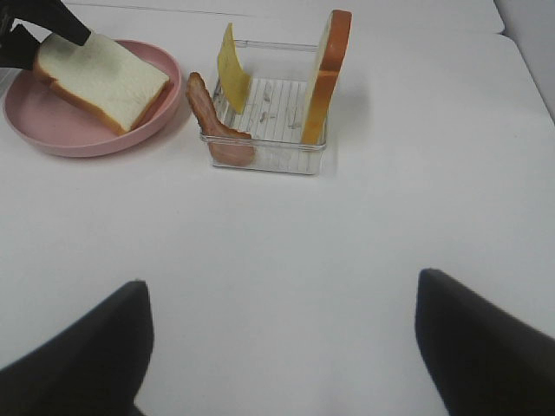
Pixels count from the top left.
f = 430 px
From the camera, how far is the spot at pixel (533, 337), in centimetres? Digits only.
8.1
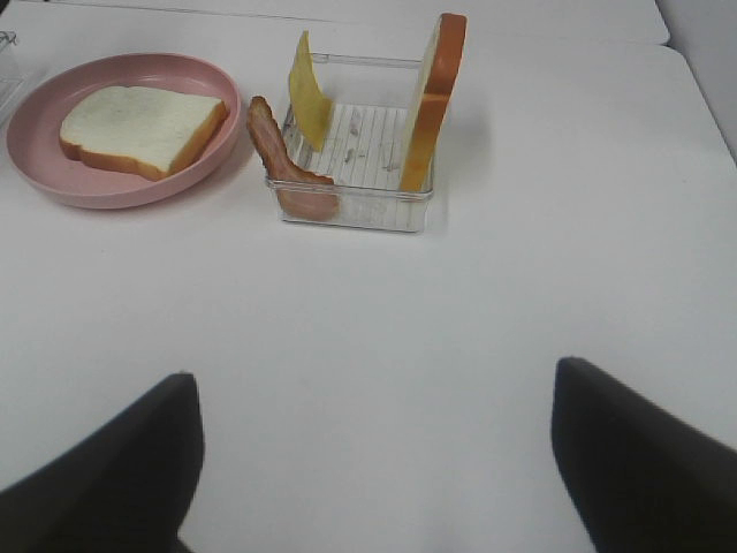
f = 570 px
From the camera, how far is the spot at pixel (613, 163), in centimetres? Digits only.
53.5
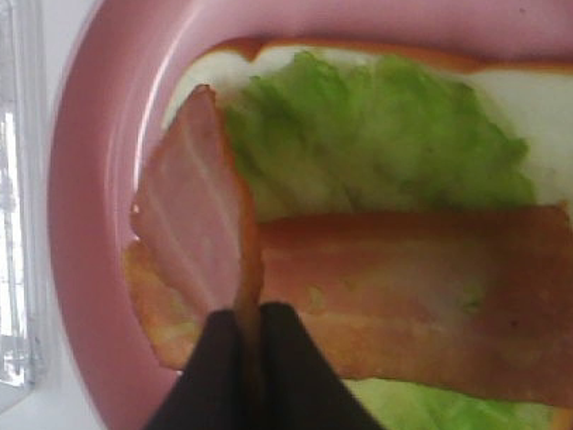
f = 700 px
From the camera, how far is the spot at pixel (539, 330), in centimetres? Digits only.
14.9
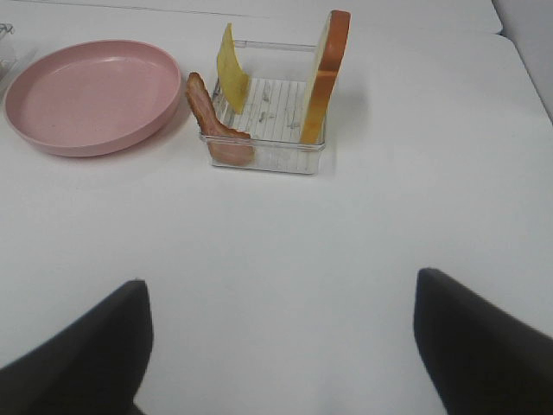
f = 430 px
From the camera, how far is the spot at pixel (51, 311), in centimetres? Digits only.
37.2
